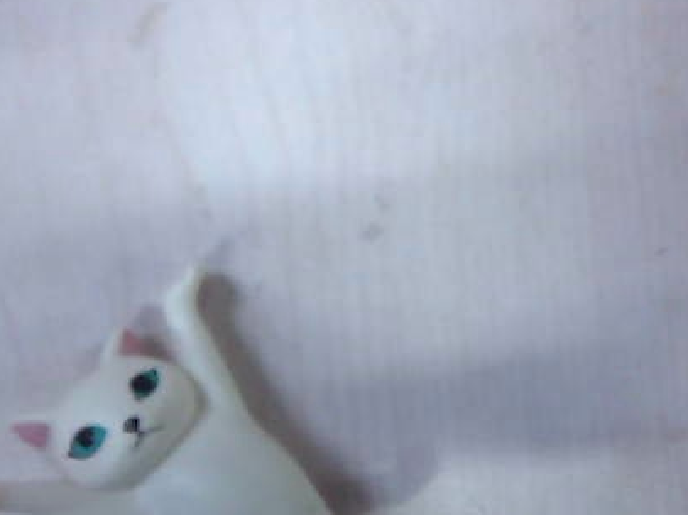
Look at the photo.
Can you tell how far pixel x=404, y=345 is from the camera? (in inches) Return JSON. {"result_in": 4.3}
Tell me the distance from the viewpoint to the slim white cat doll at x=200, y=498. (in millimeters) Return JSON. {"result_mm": 106}
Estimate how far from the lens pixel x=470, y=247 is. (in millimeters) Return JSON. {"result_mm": 109}
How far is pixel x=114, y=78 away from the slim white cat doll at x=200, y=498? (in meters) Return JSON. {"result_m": 0.060}
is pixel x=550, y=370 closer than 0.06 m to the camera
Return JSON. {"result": false}
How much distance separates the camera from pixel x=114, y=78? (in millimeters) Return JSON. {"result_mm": 108}
